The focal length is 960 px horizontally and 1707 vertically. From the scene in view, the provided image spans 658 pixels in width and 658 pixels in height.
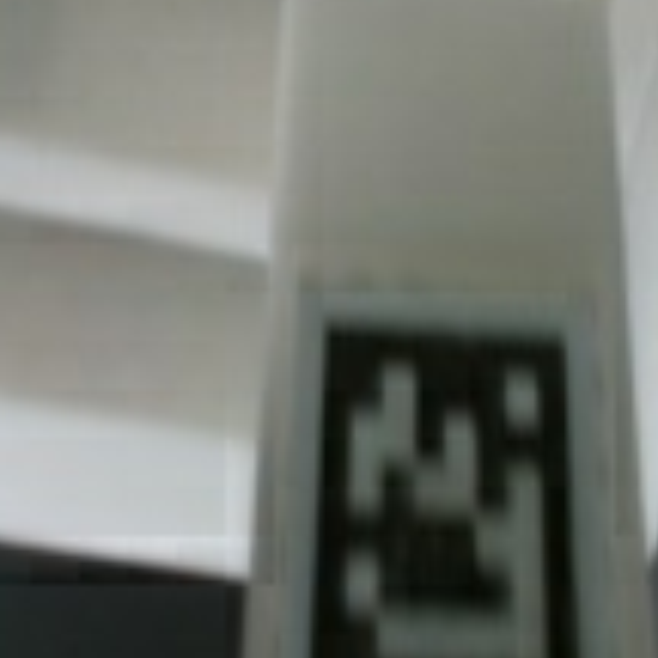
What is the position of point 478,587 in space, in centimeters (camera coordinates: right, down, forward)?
(1.2, 1.1, 7.5)

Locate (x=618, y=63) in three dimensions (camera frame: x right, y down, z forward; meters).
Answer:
(0.035, -0.018, 0.116)

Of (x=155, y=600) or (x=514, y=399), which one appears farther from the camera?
(x=155, y=600)

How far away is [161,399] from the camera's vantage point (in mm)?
149

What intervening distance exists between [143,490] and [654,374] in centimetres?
7.9

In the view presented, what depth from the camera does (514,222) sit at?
8.5 cm

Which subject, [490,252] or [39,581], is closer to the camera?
[490,252]

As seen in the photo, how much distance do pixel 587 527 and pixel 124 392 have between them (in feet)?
0.294

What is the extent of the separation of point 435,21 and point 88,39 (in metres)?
0.059

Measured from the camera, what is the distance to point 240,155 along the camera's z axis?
12.7cm

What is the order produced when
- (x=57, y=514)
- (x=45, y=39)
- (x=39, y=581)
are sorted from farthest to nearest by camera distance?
(x=39, y=581)
(x=57, y=514)
(x=45, y=39)

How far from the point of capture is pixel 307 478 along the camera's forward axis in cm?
7.8

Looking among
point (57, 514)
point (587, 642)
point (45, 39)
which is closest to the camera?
point (587, 642)

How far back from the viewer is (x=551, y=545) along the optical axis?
7.6 centimetres

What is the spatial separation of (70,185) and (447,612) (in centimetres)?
7.2

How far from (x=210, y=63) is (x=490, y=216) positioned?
59 mm

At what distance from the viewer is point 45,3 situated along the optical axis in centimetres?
13.5

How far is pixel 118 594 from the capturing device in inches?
8.60

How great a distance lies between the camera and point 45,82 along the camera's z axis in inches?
5.06

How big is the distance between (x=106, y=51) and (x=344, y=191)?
5.7 centimetres

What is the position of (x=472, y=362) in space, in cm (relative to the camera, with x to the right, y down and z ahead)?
(1.2, 0.2, 8.1)

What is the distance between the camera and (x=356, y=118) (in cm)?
8.9

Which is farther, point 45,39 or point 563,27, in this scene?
point 45,39
